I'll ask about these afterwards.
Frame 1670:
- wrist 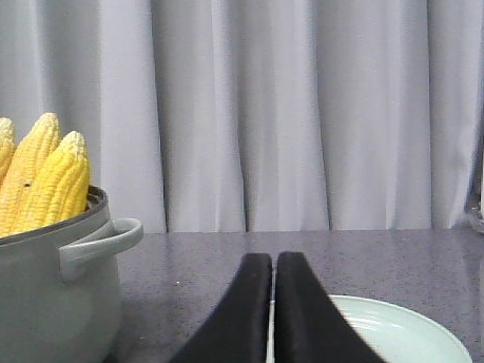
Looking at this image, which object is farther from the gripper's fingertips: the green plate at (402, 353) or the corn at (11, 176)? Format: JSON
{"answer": "corn"}
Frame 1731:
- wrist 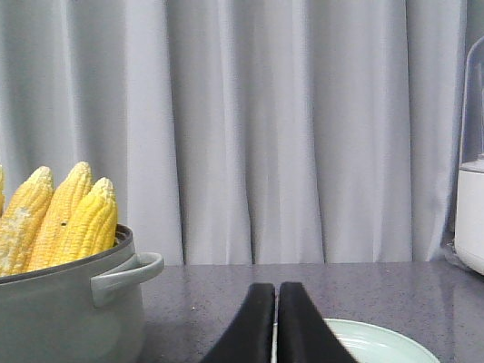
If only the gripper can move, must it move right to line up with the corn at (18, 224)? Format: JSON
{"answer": false}
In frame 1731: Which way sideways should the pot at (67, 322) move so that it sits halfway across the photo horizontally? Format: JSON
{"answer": "right"}
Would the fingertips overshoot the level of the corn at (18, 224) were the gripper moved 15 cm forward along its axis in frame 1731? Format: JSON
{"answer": false}
